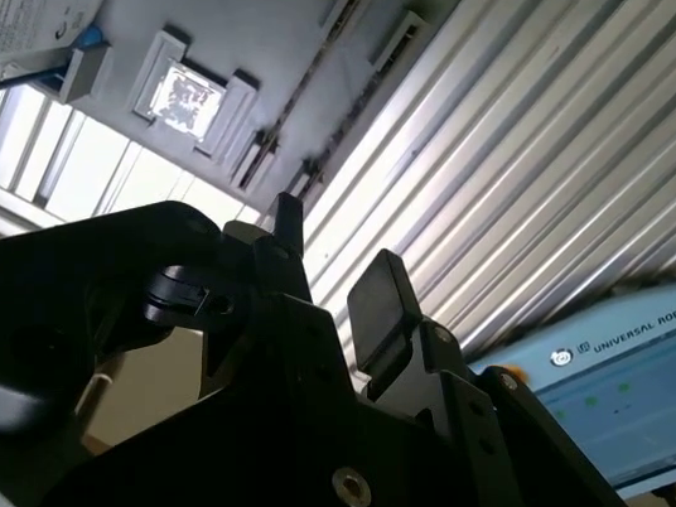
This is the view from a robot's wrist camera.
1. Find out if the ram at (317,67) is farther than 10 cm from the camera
yes
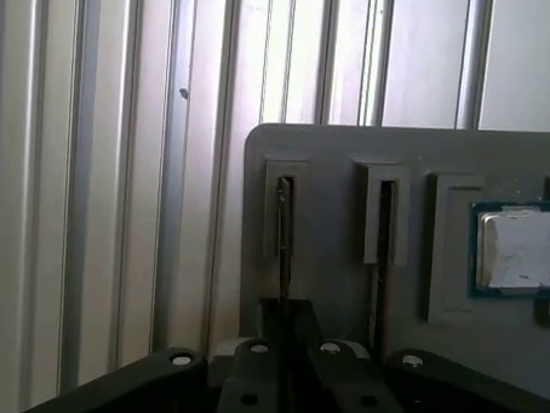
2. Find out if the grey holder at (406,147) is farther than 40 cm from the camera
no
